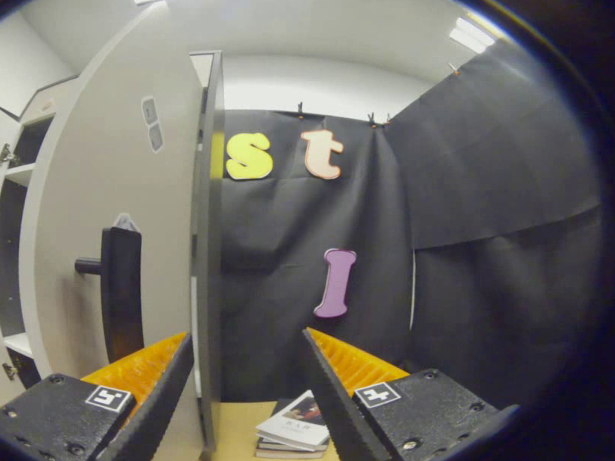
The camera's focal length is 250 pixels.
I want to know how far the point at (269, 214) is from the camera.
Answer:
89.7cm.
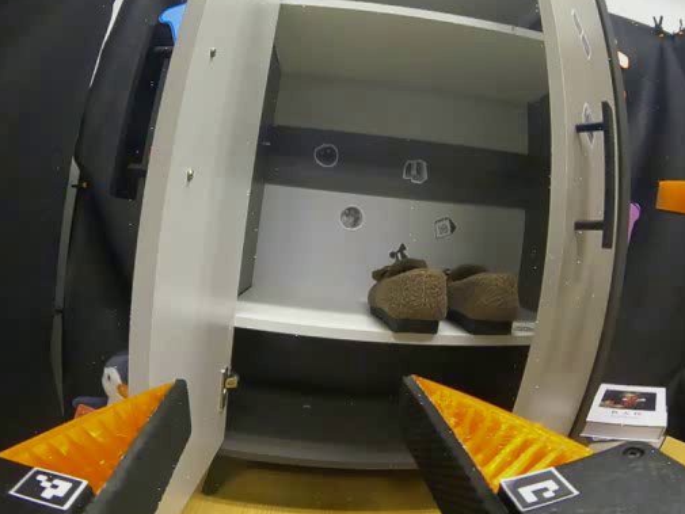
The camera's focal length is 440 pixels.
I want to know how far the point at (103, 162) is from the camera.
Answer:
92.6cm.
